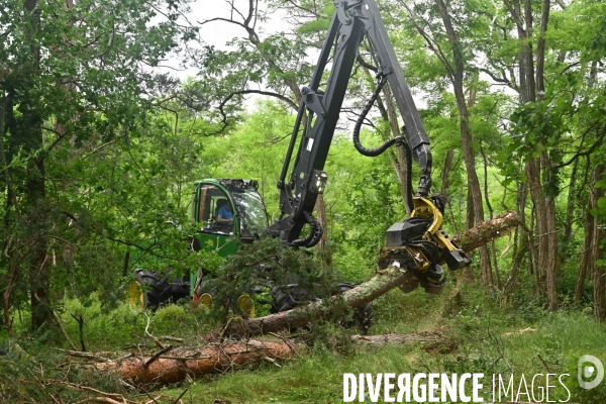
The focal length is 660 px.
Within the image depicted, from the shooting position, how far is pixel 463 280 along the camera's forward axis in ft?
41.9

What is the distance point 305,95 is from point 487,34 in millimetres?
4806

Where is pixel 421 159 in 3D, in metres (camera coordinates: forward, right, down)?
(7.03, 1.27, -0.46)

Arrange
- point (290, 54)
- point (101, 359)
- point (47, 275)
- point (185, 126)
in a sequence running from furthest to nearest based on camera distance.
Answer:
1. point (185, 126)
2. point (290, 54)
3. point (47, 275)
4. point (101, 359)

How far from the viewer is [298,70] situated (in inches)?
574

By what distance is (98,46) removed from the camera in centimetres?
777

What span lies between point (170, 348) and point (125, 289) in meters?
1.91

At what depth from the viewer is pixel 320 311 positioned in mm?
7559

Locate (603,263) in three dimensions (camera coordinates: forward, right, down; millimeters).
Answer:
(5109, 2338, 475)

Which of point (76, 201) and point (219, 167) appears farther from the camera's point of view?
point (219, 167)

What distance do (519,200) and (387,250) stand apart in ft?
27.8

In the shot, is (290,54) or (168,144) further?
(290,54)

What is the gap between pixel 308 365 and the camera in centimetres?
658

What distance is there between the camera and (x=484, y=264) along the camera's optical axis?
1229 cm

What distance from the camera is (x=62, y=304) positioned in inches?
289

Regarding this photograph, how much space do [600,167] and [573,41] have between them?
7.13 feet

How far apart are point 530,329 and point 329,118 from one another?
12.9 feet

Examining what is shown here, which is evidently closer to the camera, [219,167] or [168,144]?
[168,144]

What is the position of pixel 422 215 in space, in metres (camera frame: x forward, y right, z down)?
(6.92, 1.26, 0.14)

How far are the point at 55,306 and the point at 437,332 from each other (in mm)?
4605

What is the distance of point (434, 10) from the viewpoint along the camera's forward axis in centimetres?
1253

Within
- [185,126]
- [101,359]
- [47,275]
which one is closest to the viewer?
[101,359]

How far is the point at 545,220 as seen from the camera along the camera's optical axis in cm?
1107
